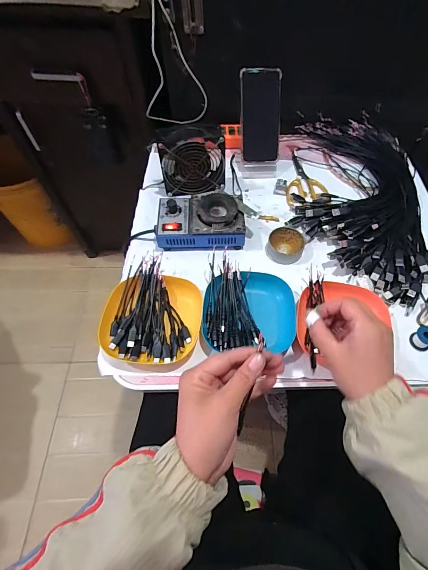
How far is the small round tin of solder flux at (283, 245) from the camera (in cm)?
57.4
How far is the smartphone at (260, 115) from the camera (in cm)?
64.0
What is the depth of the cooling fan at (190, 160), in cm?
59.9
